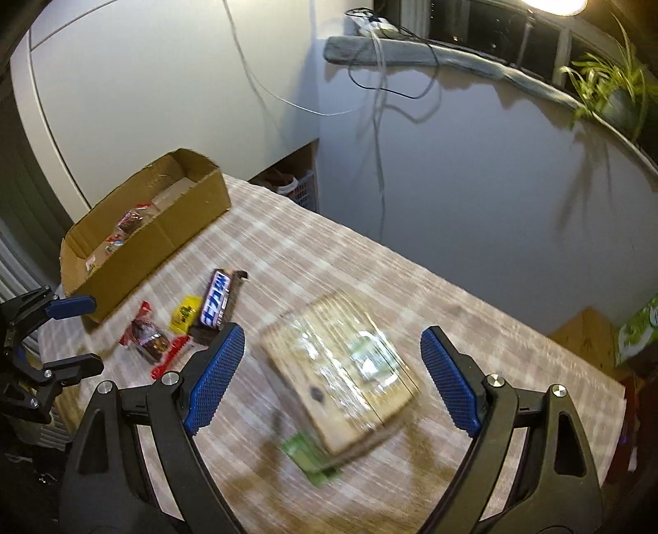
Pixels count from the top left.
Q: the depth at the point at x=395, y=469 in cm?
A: 13.6 cm
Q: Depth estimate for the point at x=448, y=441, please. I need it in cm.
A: 14.4 cm
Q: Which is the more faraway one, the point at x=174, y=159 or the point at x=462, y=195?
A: The point at x=462, y=195
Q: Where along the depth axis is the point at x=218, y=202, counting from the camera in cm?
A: 29.9 cm
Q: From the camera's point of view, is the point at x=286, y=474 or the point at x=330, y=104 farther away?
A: The point at x=330, y=104
